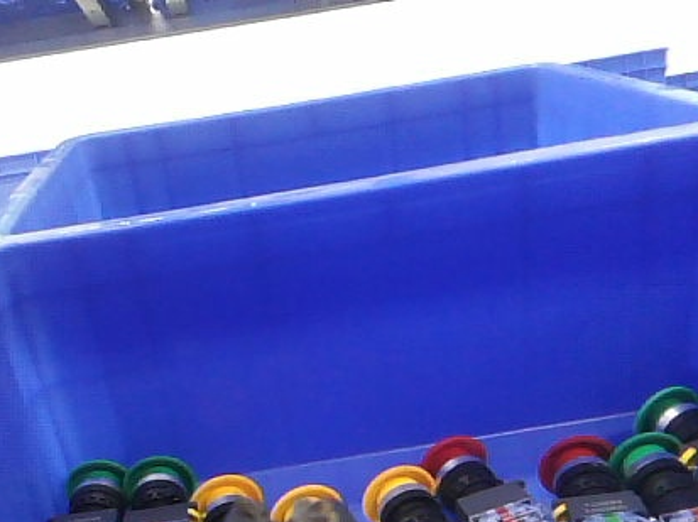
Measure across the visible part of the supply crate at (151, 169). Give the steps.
True span ≈ 42.0 cm
Opposite edges: (17, 191), (666, 88)
Apparent span = √((666 − 17)² + (191 − 88)²) = 657 px
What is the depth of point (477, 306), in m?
0.443
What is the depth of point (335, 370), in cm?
45.1
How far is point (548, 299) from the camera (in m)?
0.445
